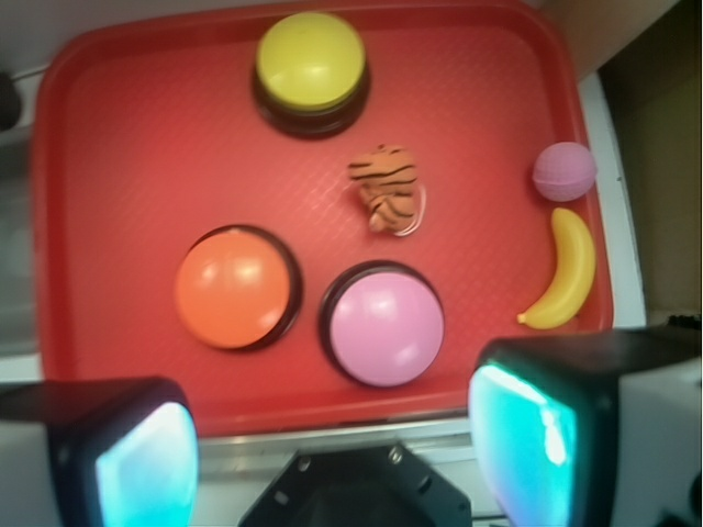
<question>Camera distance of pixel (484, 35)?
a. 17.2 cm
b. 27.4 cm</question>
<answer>b.</answer>
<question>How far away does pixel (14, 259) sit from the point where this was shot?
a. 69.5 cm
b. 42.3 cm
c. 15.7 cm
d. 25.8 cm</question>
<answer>d.</answer>
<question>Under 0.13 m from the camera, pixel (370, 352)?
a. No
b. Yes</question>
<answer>a.</answer>
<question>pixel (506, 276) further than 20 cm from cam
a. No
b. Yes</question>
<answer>b.</answer>
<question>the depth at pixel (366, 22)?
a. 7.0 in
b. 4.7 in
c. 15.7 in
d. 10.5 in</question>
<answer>d.</answer>
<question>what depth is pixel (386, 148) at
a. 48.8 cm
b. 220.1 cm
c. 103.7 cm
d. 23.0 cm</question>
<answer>d.</answer>
